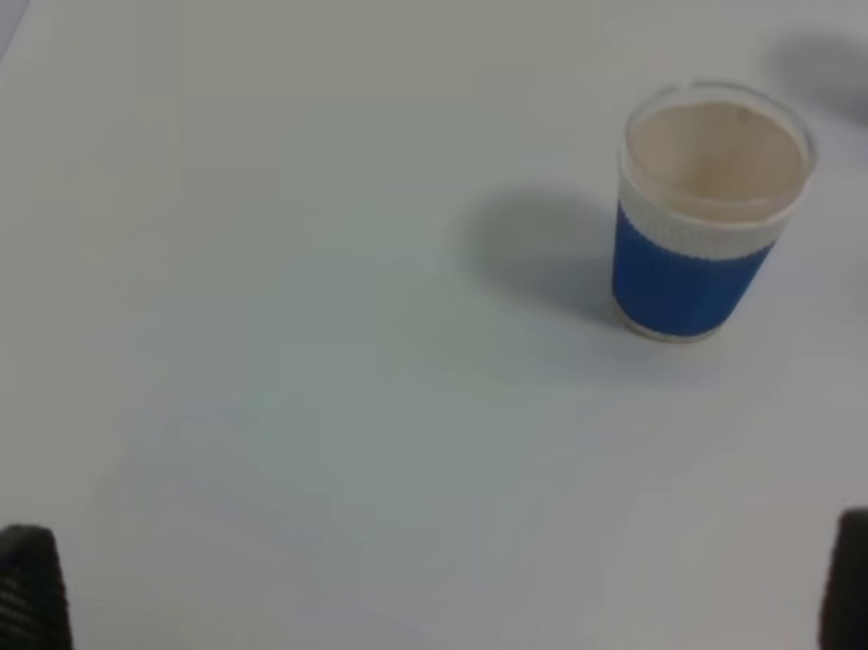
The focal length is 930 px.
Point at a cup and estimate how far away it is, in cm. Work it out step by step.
Position in the image: (719, 160)
Edge pixels: (681, 341), (733, 85)
Span in pixels = √((733 − 681)² + (341 − 85)²) = 261 px
Actual span ≈ 11.4 cm
Depth = focal length × actual span / span in pixels = 930 × 11.4 / 261 = 40.6 cm
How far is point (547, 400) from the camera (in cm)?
41.4
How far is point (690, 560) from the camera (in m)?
0.361
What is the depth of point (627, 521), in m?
0.374
